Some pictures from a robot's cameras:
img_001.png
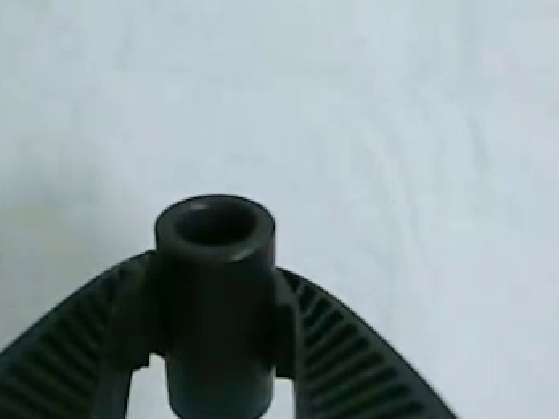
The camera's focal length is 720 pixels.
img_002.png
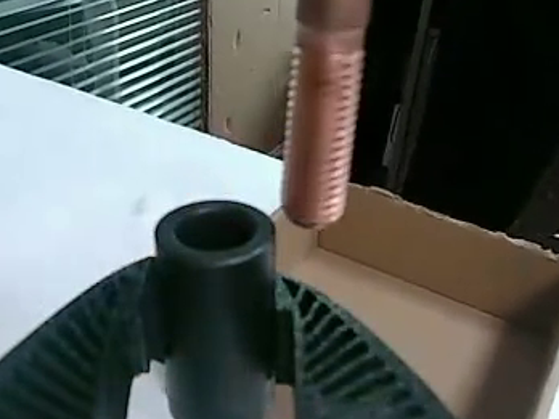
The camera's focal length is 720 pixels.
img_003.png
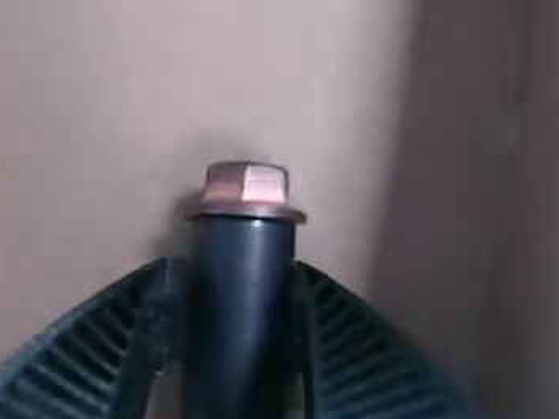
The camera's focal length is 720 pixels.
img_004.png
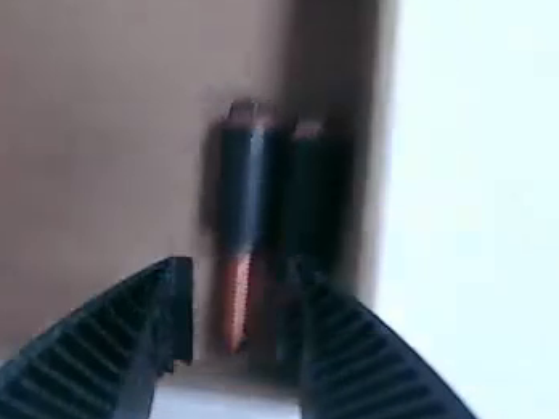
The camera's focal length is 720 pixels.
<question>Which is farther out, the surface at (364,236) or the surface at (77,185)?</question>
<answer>The surface at (77,185)</answer>
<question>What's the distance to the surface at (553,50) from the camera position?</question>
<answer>About 8.9 inches</answer>
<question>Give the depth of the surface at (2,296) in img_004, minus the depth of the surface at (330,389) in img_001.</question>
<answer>4.9 inches</answer>
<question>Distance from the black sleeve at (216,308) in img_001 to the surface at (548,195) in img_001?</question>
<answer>About 4.5 inches</answer>
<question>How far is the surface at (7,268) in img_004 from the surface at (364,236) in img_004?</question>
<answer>About 4.6 inches</answer>
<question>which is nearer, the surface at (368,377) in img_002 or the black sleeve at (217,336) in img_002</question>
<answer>The surface at (368,377) in img_002</answer>
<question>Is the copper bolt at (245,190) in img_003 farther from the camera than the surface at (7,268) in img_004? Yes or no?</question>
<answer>No</answer>
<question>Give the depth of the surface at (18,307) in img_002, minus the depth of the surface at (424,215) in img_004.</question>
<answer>6.2 inches</answer>
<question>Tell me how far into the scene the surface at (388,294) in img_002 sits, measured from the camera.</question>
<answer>About 16.3 inches</answer>
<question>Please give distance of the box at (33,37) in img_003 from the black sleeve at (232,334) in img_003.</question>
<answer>About 2.9 inches</answer>
